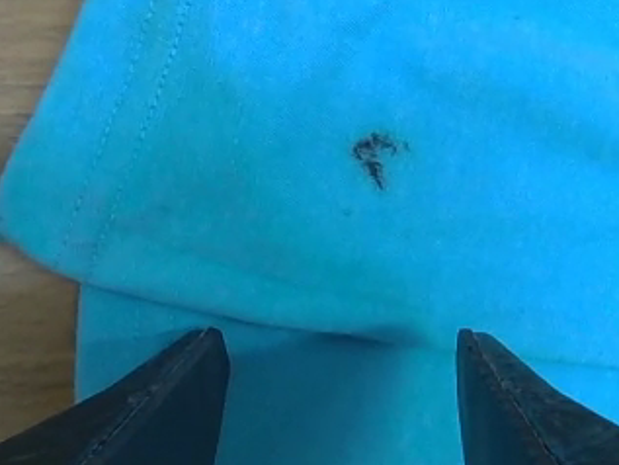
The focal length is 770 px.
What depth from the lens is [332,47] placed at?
0.522 feet

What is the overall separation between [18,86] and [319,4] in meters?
0.06

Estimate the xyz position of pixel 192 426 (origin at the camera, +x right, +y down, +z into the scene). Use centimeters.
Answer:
(-1.9, 3.3, 12.9)

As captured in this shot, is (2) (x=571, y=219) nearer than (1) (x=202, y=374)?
No

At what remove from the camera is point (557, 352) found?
17.4 centimetres

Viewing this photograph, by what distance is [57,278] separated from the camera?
5.83 inches

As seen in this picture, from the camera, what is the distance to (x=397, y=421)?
0.17 metres

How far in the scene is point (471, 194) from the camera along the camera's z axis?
16.8 cm

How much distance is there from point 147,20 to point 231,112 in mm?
23

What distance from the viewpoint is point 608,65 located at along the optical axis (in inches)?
6.88

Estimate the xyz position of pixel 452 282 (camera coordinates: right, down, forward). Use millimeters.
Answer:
(32, 11, 166)

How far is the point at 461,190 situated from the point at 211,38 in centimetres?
6.2

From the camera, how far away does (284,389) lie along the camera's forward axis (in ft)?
0.52

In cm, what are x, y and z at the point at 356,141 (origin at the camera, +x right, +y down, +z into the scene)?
(1.0, -1.9, 16.1)

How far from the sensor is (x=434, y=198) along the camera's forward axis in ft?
0.54

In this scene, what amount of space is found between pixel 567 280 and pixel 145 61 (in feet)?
0.34

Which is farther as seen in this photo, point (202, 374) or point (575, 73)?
point (575, 73)

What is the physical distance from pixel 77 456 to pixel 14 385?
6.6 cm

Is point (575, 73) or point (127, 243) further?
point (575, 73)

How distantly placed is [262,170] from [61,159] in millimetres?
38

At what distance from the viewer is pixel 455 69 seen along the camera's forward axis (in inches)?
6.51
